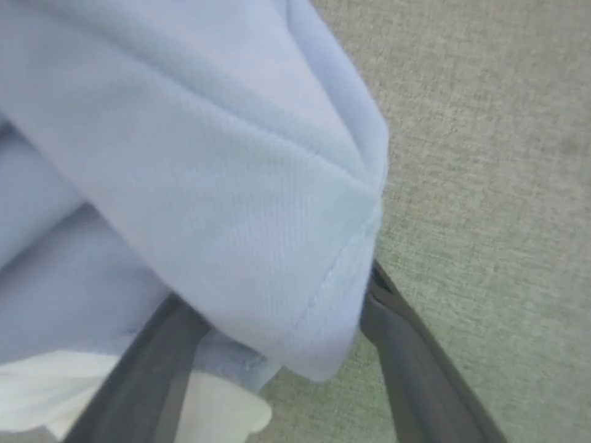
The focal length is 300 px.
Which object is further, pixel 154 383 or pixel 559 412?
pixel 559 412

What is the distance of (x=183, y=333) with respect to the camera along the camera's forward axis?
7.3 centimetres

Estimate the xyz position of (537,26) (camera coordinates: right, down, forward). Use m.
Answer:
(0.080, -0.064, 0.100)

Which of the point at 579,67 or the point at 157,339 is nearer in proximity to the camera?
the point at 157,339

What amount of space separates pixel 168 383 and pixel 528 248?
0.351 ft

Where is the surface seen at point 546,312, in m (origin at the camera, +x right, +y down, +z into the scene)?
(0.076, 0.028, 0.095)

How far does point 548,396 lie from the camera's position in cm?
9.4

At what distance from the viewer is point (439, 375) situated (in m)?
0.063

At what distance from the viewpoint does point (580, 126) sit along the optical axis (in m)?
0.097

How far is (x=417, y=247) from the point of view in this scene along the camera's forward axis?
0.099 meters

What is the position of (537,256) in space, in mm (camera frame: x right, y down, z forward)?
(74, 11, 96)

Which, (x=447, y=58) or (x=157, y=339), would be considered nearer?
(x=157, y=339)

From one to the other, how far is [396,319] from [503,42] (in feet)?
0.317

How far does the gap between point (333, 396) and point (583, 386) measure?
0.248 feet

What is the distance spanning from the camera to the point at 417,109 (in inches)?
3.97

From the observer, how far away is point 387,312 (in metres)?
0.079

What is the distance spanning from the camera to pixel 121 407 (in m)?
0.053

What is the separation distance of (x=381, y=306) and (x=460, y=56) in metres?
0.085

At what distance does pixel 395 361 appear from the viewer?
70mm

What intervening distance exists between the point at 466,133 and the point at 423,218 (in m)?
0.031

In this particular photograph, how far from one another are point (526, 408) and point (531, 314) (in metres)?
0.029
